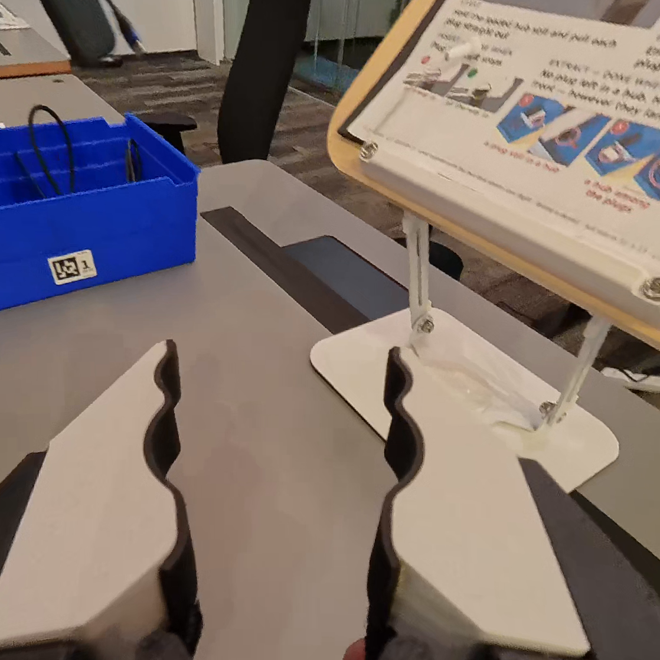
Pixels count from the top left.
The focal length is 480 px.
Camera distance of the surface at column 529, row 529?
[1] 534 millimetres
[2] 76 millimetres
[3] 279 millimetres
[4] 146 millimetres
[2] 76 millimetres
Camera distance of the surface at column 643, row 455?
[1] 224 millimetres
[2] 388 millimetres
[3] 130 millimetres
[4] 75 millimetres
[2] 388 millimetres
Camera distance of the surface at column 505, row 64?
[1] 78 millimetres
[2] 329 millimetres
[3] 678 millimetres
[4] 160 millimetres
[2] 329 millimetres
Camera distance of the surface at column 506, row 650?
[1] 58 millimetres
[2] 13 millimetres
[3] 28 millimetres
[1] 58 millimetres
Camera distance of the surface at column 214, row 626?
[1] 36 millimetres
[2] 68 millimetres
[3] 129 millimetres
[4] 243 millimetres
[4] 243 millimetres
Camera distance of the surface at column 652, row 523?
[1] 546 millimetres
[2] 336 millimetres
[2] 336 millimetres
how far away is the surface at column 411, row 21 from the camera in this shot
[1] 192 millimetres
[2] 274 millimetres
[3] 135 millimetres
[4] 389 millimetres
[4] 389 millimetres
